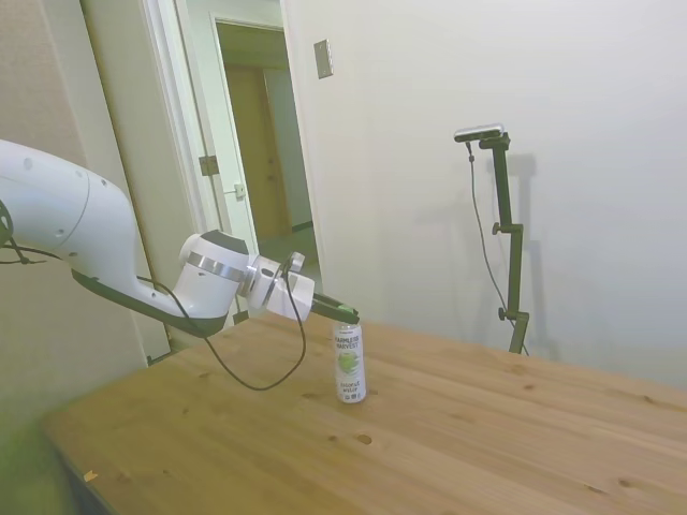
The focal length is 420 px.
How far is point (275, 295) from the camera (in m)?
0.736
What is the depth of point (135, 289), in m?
0.587
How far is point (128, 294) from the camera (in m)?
0.582
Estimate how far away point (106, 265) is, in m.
0.538
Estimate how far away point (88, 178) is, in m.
0.508
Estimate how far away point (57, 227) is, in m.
0.474
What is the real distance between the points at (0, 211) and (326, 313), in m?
0.524
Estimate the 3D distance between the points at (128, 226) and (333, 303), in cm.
42.1
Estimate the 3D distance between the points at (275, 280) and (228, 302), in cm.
9.3
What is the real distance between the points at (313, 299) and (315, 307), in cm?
1.4
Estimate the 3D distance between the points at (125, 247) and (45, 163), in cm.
12.9
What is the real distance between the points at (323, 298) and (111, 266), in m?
0.406
